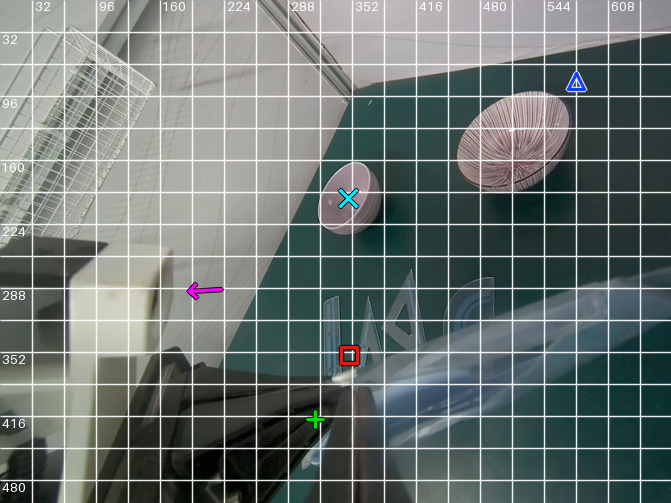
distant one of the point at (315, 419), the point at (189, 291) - the point at (189, 291)
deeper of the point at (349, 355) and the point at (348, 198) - the point at (348, 198)
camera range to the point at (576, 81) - 0.32 m
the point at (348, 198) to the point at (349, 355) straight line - 0.24 m
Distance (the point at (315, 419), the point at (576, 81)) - 0.45 m
